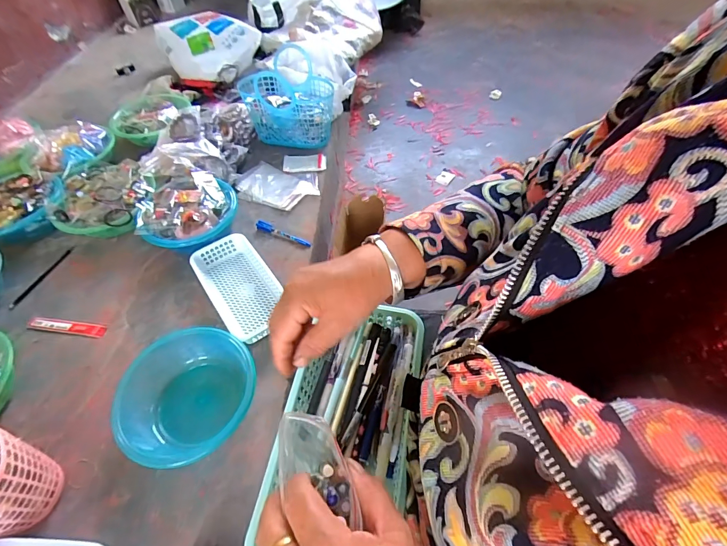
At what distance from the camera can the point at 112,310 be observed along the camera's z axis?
31.05 inches

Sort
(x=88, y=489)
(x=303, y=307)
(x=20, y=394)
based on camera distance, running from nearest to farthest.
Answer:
(x=303, y=307) → (x=88, y=489) → (x=20, y=394)

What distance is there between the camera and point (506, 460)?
0.185m

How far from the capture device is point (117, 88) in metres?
1.470

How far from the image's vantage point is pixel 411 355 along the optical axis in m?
0.405

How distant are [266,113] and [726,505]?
1.150 m

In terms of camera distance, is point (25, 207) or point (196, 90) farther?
point (196, 90)

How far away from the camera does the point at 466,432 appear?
0.209 metres

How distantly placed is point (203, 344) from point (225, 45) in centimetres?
134.5

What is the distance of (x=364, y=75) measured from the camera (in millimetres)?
1843

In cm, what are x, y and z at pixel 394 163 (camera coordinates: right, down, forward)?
(11.8, -41.4, 137.4)

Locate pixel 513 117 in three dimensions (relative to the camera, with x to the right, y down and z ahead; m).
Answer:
(0.629, -0.654, 1.519)

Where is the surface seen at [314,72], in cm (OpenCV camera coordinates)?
(-16.8, -68.5, 123.7)

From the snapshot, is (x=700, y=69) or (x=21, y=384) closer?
(x=700, y=69)

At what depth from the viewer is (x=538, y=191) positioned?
306 mm

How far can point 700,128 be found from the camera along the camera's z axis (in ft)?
0.419

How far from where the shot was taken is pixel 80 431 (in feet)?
2.120

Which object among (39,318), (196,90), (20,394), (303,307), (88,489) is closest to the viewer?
(303,307)

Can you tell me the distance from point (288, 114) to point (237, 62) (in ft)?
2.158

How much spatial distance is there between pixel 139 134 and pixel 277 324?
112.2cm

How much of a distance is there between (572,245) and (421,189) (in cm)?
119.4

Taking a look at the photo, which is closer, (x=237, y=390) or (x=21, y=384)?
(x=237, y=390)

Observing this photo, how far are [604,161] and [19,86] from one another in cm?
209.0
